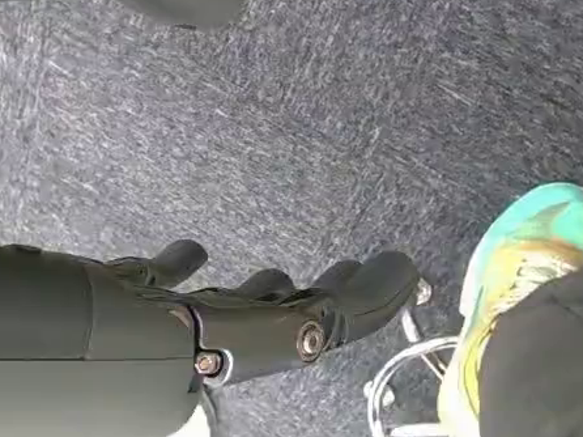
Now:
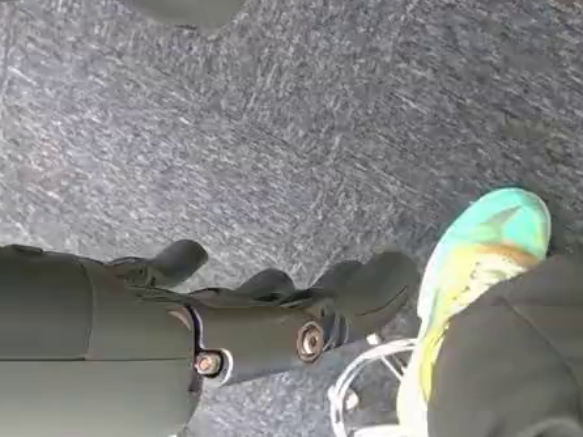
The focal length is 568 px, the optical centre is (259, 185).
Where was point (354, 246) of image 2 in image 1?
[393, 241]
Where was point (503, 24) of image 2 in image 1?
[555, 10]
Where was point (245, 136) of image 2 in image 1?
[281, 128]
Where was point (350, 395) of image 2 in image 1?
[387, 392]
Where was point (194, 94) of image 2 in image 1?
[230, 86]
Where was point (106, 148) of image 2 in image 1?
[141, 140]
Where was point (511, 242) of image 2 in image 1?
[560, 239]
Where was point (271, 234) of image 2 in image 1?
[307, 228]
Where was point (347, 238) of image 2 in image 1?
[385, 233]
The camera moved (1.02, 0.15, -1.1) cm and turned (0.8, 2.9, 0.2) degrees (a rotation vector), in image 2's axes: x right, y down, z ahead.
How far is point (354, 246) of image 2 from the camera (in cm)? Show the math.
Same point in image 1: (393, 241)
Lens distortion: small
With the camera's turn undone = (393, 241) rotated by (-0.8, -2.9, -0.2) degrees = (363, 248)
Shift in x = 363 - 354 = 9 px, too small to triangulate
Depth by eye ≈ 73.9 cm
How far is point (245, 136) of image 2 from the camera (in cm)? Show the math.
Same point in image 1: (281, 128)
Lens distortion: small
With the camera's turn undone = (281, 128) rotated by (-0.8, -2.9, -0.2) degrees = (252, 136)
Shift in x = 252 - 245 = 7 px, too small to triangulate
Depth by eye ≈ 72.9 cm
